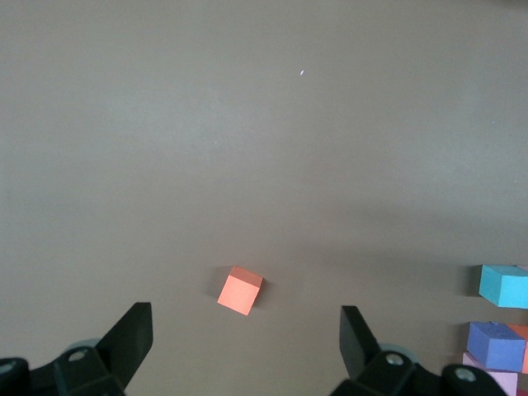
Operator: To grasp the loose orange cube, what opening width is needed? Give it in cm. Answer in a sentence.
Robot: I'd put it at 6.4 cm.
